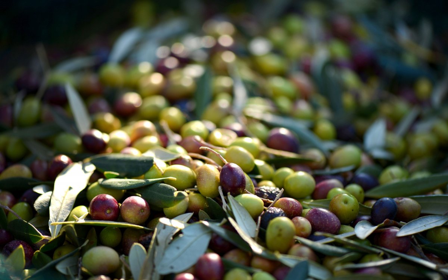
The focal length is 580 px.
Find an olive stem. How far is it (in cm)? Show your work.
Pixel: (205, 159)
Endpoints: (188, 152), (221, 167)
Size in the image = sqrt((221 - 188)**2 + (167 - 152)**2) = 36 px
Real size ~ 2.4 cm
Distance = focal length * real size / size in the image = 580 * 2.4 / 36 = 38.7 cm
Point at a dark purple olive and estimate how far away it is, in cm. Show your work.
Pixel: (232, 179)
Endpoints: (228, 163), (237, 195)
Size in the image = sqrt((237 - 228)**2 + (195 - 163)**2) = 33 px
Real size ~ 2.0 cm
Distance = focal length * real size / size in the image = 580 * 2.0 / 33 = 35.2 cm
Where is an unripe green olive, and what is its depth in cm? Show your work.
Pixel: (180, 176)
Endpoints: (165, 171), (195, 182)
Size in the image = sqrt((195 - 165)**2 + (182 - 171)**2) = 32 px
Real size ~ 2.0 cm
Distance = focal length * real size / size in the image = 580 * 2.0 / 32 = 36.2 cm
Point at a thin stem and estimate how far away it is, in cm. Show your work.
Pixel: (215, 153)
Endpoints: (202, 146), (228, 162)
Size in the image = sqrt((228 - 202)**2 + (162 - 146)**2) = 31 px
Real size ~ 1.9 cm
Distance = focal length * real size / size in the image = 580 * 1.9 / 31 = 35.5 cm
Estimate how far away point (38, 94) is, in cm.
48.4
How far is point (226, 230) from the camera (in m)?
0.332
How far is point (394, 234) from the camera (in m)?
0.334
